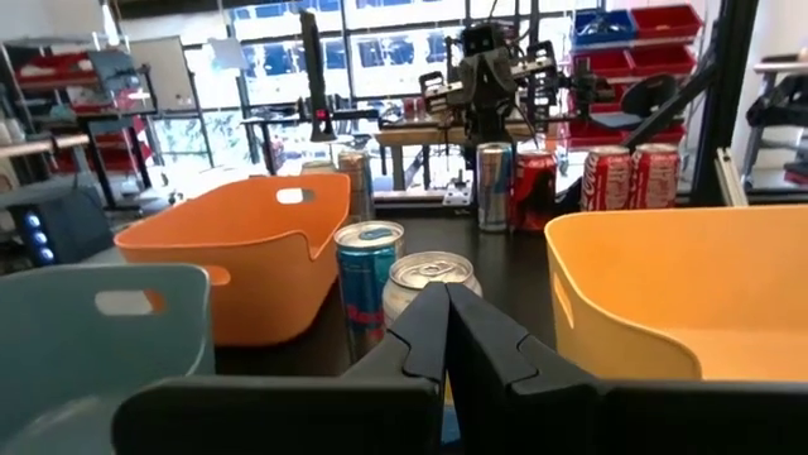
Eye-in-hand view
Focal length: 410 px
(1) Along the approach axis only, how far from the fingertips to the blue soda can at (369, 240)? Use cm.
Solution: 17.9
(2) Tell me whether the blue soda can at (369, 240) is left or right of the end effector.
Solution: left
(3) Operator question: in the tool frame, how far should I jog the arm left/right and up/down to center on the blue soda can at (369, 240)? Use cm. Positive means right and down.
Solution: (-3.9, 5.2)
